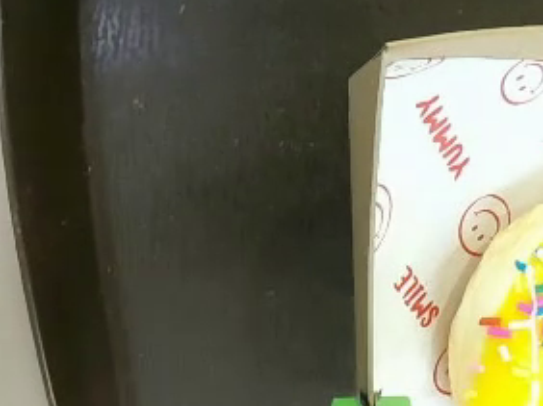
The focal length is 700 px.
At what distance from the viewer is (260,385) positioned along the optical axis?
0.256 meters

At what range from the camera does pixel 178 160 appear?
0.753 ft

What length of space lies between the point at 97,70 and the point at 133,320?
91mm

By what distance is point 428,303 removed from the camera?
154mm

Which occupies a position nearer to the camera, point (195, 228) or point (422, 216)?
point (422, 216)

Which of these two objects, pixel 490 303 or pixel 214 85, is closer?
pixel 490 303

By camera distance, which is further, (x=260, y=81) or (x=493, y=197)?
(x=260, y=81)

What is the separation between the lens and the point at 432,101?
0.142m

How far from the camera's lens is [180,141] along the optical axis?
8.96 inches

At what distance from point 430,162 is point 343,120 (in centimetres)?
7.6

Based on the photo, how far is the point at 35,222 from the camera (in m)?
0.221

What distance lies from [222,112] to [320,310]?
0.253 feet

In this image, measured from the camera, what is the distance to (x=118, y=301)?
0.251 metres

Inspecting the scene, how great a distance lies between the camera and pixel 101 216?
240 mm

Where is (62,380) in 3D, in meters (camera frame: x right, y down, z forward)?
(-0.078, 0.063, 0.242)

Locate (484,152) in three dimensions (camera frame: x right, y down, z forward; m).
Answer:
(0.046, -0.011, 0.148)

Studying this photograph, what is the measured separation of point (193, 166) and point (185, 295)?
0.048m

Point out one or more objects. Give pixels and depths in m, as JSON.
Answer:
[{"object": "cardboard box", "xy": [540, 64], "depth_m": 0.147}]
